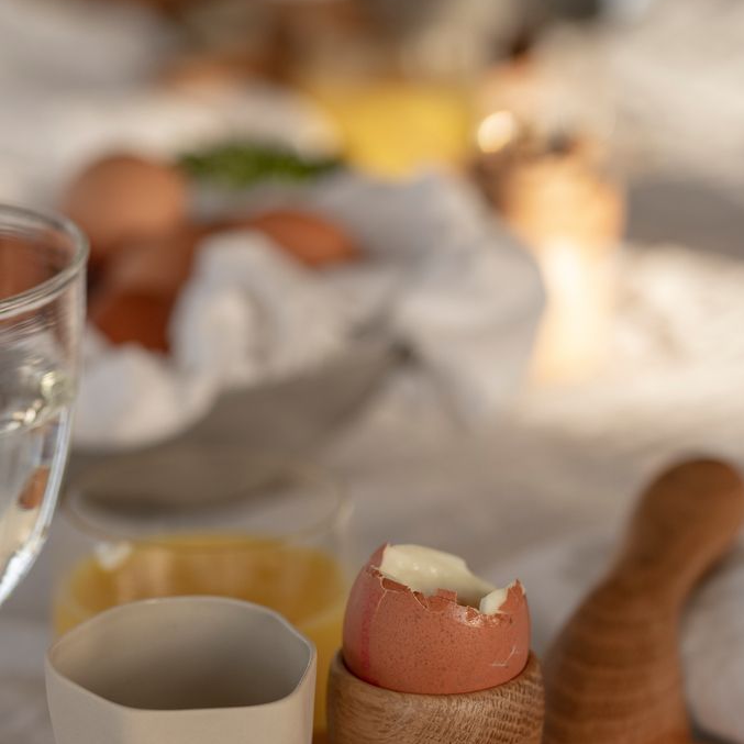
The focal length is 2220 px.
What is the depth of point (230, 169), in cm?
90.0
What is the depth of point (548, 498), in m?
0.786
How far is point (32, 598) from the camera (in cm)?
70.8
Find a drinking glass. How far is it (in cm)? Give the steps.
Location: (209, 537)
Opposite edges: (60, 520), (345, 554)
Size in pixels = sqrt((345 - 60)^2 + (554 - 520)^2) = 287 px
True size ≈ 7.8 cm
Depth = focal length * true size / size in pixels = 2220 * 7.8 / 287 = 60.3 cm
